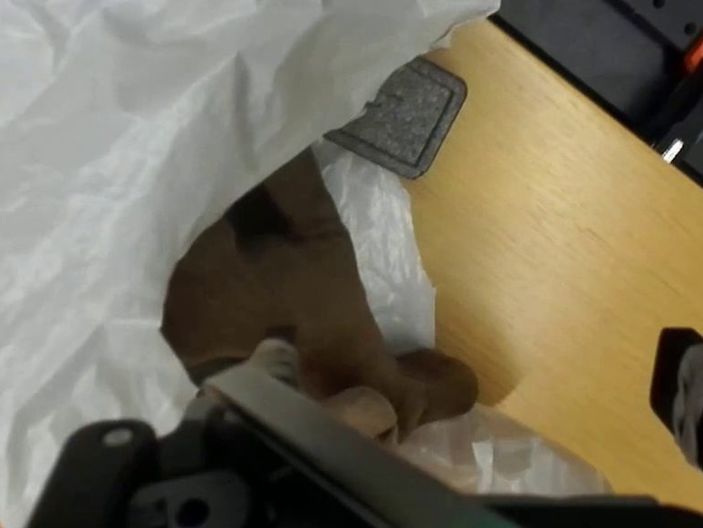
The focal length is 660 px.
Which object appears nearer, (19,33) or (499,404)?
(19,33)

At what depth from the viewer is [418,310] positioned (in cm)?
35.8

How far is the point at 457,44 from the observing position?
1.047ft

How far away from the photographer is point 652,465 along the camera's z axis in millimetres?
395

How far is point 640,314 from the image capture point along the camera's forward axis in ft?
1.200

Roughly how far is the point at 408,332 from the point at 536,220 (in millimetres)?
90

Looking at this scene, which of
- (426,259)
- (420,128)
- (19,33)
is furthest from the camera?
(426,259)

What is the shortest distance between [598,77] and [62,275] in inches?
13.39

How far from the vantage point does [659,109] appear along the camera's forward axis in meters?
0.413

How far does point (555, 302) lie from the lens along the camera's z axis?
36.2 centimetres

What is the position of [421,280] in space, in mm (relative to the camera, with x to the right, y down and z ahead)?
(37, 9, 354)

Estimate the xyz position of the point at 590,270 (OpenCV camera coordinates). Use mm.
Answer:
(128, 4, 357)

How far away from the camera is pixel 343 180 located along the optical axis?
0.330m

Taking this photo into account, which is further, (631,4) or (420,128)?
(631,4)

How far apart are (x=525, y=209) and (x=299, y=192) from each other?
12.3cm

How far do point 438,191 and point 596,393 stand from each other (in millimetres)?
151

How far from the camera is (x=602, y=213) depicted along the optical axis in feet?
1.142

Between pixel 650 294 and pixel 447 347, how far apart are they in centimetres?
11.4

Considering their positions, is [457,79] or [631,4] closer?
[457,79]

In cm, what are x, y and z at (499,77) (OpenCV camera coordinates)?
(7.3, -9.1, 32.5)

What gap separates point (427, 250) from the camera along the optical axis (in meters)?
0.351

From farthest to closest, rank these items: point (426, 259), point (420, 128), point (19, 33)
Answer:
point (426, 259) → point (420, 128) → point (19, 33)

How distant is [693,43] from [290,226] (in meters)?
0.270
